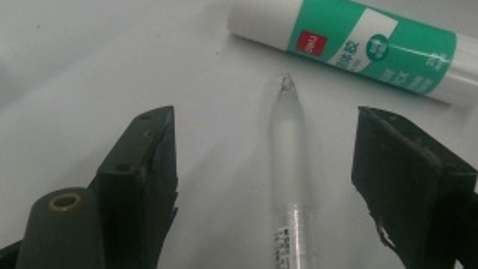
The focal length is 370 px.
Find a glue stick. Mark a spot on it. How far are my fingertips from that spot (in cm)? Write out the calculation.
Where the fingertips would meet: pixel (261, 136), depth ≈ 11.2 cm
Glue stick: pixel (352, 36), depth ≈ 13.5 cm
Forward = object depth - fingertip depth = 13.5 - 11.2 = 2.3 cm
Right of the fingertips ≈ 3.5 cm
Down from the fingertips ≈ -3.6 cm
Straight-line distance = √(forward² + right² + down²) = √(2.3² + 3.5² + (-3.6)²) = 5.5 cm
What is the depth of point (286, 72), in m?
0.151
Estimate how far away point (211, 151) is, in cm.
12.7
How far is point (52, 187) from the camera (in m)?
0.115
